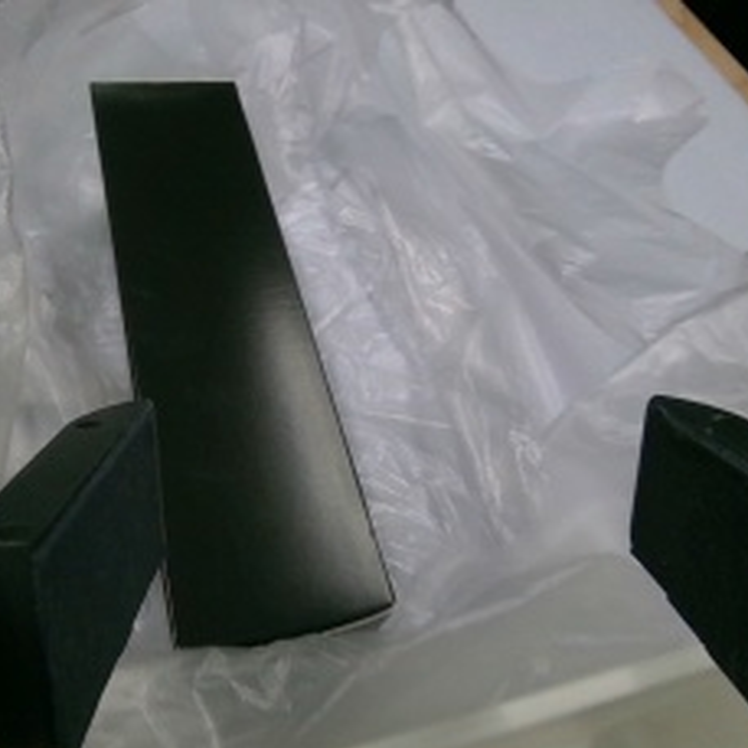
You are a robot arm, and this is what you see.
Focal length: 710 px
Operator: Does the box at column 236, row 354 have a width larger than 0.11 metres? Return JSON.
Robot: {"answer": false}
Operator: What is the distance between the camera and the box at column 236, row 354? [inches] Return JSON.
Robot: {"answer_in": 7.2}
